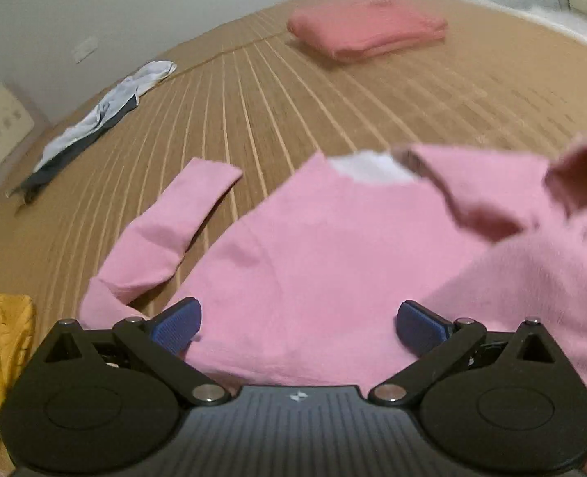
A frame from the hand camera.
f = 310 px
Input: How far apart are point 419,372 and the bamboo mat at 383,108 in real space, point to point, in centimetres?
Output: roughly 28.6 cm
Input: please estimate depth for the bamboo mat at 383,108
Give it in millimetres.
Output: roughly 289 mm
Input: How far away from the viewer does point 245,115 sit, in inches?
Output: roughly 14.7 in
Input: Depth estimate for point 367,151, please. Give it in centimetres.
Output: roughly 25.0 cm
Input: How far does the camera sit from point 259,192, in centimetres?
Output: roughly 26.3 cm
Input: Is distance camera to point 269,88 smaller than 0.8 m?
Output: yep
